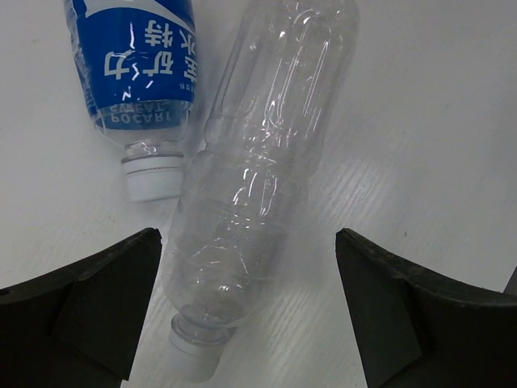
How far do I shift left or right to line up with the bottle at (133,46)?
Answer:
left 0.051 meters
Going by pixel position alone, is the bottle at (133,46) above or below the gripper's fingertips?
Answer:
above
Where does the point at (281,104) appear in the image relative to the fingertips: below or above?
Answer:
above
